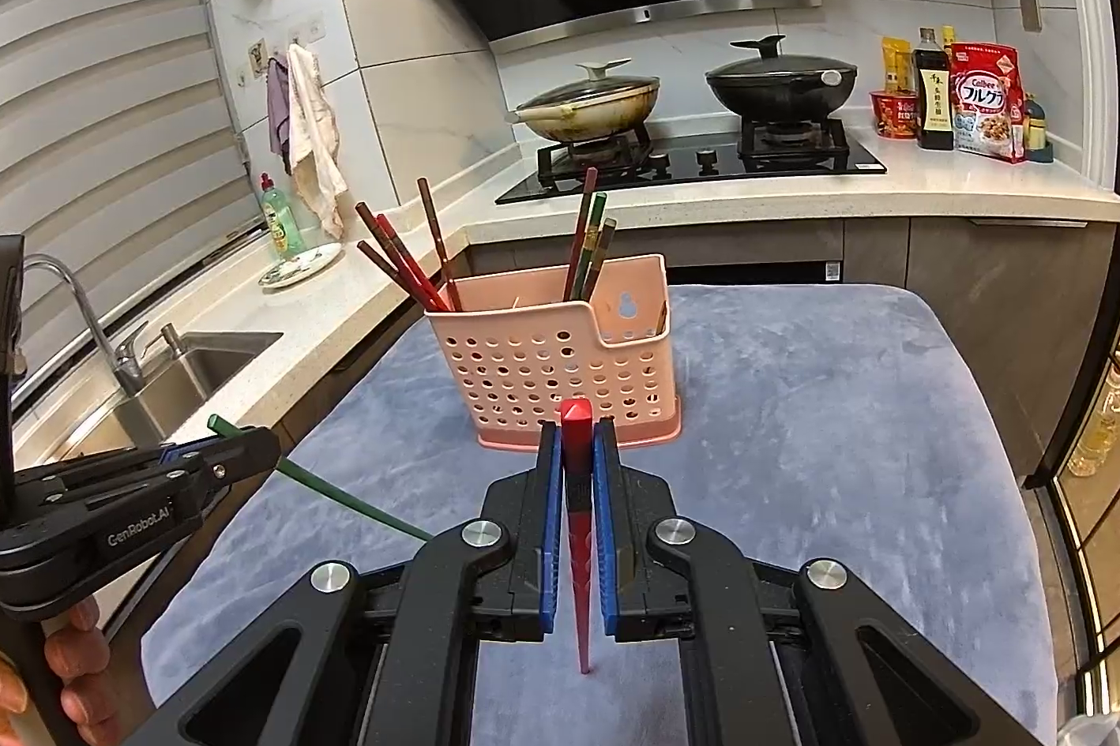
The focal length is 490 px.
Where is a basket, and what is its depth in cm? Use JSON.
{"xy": [521, 351], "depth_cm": 36.8}
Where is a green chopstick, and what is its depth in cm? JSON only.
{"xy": [219, 426], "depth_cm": 15.3}
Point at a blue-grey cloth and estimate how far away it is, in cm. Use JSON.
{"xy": [837, 429], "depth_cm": 36.2}
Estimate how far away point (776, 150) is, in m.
0.878
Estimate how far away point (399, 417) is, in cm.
49.8
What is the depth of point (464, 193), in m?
1.126
